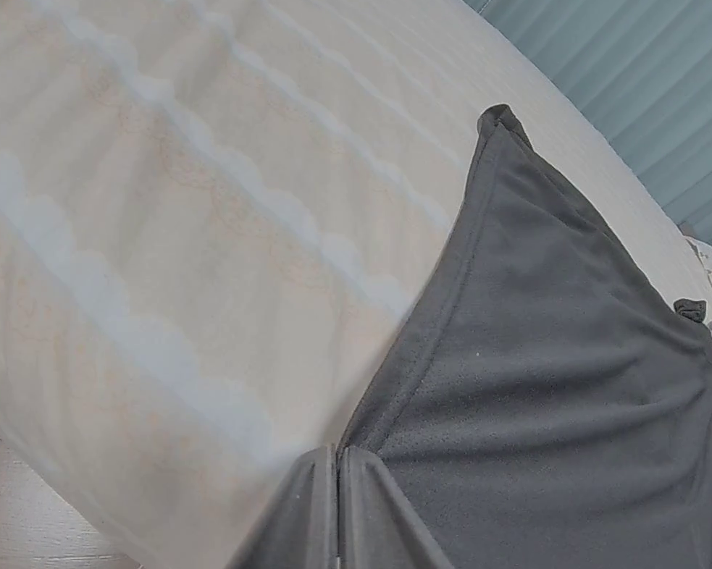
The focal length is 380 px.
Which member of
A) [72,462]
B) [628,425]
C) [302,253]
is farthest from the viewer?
[628,425]

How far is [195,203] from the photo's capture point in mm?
128

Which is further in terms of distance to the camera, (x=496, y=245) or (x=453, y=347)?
(x=496, y=245)

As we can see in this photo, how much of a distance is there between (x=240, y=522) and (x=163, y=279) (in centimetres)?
7.8

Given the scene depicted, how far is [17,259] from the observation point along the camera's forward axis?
0.090 metres

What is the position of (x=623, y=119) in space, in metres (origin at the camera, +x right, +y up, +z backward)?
(1.108, 0.661, -1.275)

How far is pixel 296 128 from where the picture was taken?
180mm

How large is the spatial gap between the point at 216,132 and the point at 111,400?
115mm

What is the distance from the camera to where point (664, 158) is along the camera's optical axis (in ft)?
4.234

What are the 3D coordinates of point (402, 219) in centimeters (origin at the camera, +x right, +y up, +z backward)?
(2.4, 3.3, -18.9)

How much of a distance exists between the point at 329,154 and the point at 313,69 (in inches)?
3.31

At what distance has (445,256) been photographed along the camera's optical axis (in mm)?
191

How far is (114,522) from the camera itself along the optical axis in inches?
4.16

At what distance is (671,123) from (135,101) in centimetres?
183.9

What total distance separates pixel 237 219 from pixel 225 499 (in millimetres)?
95

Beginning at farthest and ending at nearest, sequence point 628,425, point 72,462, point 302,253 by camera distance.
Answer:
point 628,425 → point 302,253 → point 72,462

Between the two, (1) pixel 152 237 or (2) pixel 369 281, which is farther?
(2) pixel 369 281

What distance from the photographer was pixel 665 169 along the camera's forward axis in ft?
4.324

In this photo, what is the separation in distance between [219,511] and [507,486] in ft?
0.379

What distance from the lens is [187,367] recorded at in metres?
0.104

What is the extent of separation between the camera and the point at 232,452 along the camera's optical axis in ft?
0.332

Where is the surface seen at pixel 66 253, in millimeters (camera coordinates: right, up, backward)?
(-89, 9, -97)

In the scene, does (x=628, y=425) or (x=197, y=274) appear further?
(x=628, y=425)
